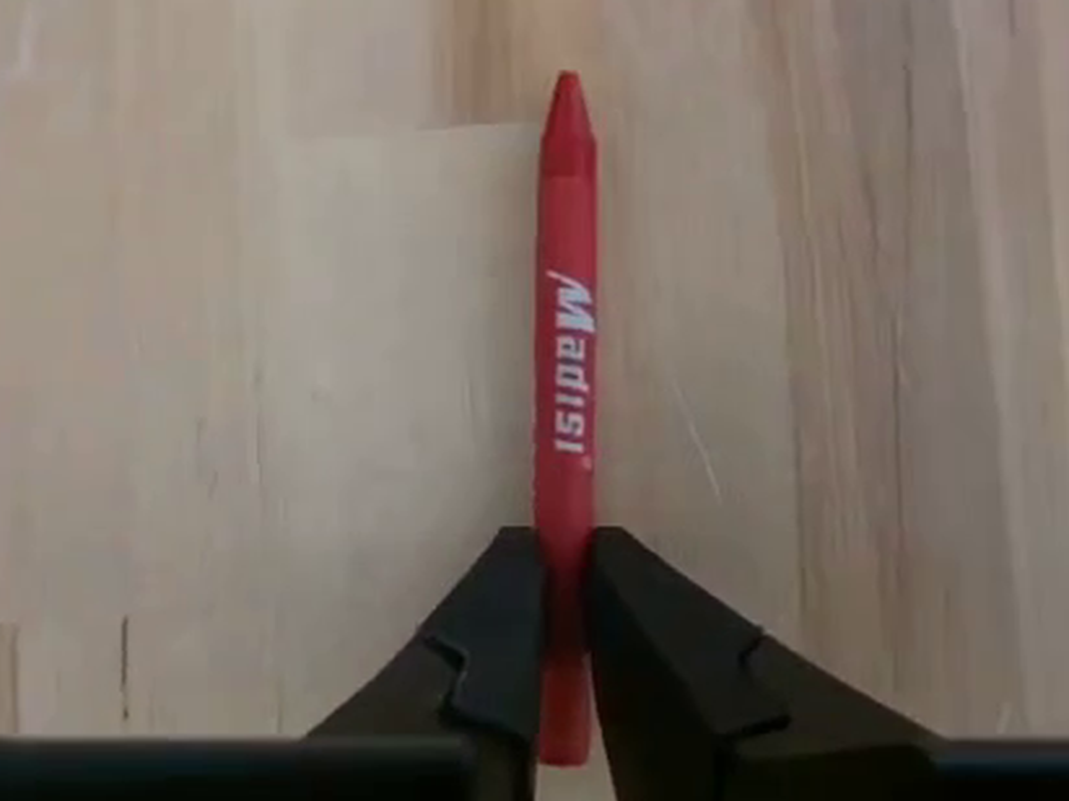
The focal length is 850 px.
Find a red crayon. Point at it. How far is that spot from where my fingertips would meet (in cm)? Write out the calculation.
Where the fingertips would meet: at (574, 559), depth: about 10.9 cm
Red crayon: at (564, 312), depth: about 10.2 cm
Ahead = object depth - fingertip depth = 10.2 - 10.9 = -0.7 cm
Right of the fingertips: about -0.2 cm
Down from the fingertips: about -3.1 cm
Straight-line distance = sqrt(ahead^2 + right^2 + down^2) = sqrt((-0.7)^2 + (-0.2)^2 + (-3.1)^2) = 3.2 cm
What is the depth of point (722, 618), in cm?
7.9
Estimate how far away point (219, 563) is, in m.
0.111
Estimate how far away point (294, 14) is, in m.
0.113
